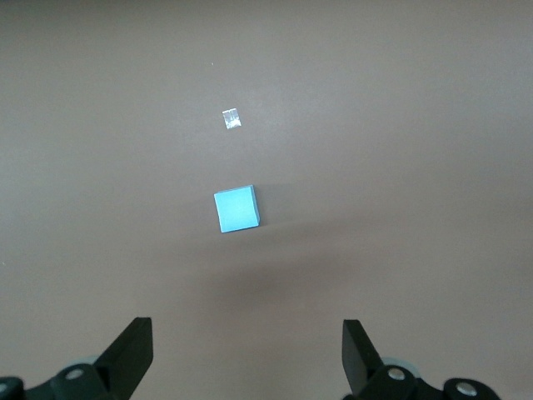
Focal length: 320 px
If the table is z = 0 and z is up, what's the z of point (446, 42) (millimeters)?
0 mm.
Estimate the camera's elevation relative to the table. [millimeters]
549 mm.
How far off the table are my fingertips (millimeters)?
395 mm.
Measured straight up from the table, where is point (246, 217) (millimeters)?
45 mm.
